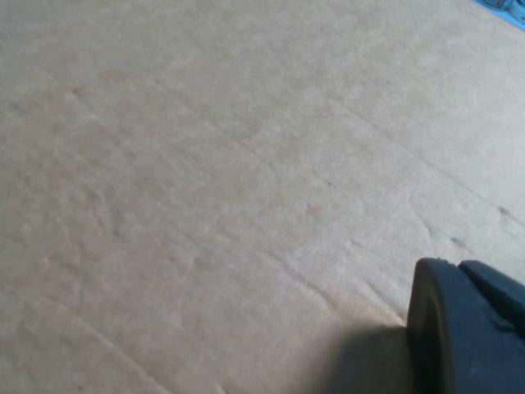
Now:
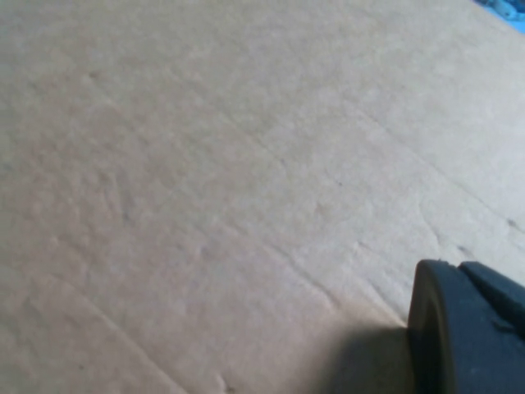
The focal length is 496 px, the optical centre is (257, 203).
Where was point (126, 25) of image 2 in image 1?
[107, 38]
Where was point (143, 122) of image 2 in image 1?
[128, 135]
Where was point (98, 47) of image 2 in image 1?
[79, 62]
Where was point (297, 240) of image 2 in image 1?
[289, 243]
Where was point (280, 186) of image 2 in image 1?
[270, 190]
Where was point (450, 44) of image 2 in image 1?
[433, 35]
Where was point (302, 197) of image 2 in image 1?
[292, 199]
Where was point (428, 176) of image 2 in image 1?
[417, 170]
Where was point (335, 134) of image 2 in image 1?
[322, 133]
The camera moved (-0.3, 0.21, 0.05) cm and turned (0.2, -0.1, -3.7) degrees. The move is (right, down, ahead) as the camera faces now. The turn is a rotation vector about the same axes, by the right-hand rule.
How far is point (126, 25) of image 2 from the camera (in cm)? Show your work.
Match in image 1: (107, 38)
Lens distortion: small
Without the rotation = (107, 38) rotated by (-0.2, 0.1, 3.7) degrees = (119, 31)
Shift in x = 119 - 126 = -7 px, too small to triangulate
Estimated depth ≈ 19.1 cm
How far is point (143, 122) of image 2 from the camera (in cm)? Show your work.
Match in image 1: (128, 135)
Lens distortion: small
Without the rotation = (128, 135) rotated by (-0.2, 0.1, 3.7) degrees = (134, 129)
Shift in x = 134 - 143 = -9 px, too small to triangulate
Estimated depth ≈ 16.4 cm
